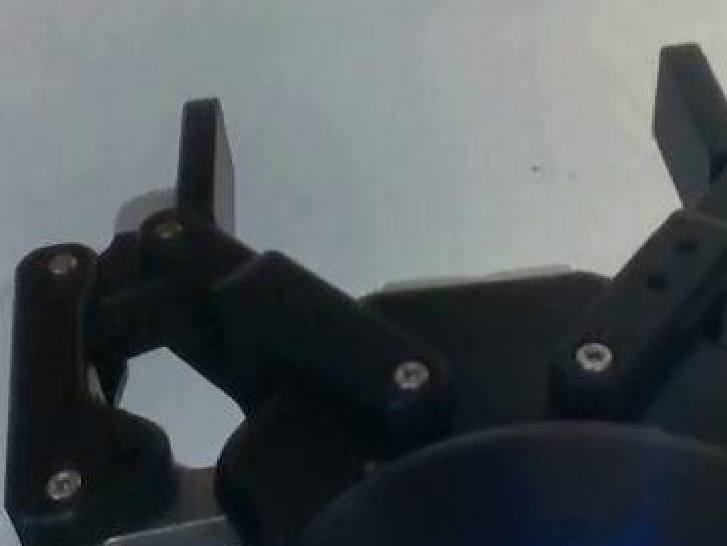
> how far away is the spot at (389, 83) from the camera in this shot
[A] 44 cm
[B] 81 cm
A
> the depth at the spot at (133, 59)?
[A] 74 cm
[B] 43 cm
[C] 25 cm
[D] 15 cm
B
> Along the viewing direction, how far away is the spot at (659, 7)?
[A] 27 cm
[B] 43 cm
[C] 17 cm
B
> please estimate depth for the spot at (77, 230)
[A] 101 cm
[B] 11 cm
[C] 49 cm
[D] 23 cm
C
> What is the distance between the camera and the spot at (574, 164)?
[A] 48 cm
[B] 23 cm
A
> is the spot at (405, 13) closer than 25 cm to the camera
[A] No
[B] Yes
A
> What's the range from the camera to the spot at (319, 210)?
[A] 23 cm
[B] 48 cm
B
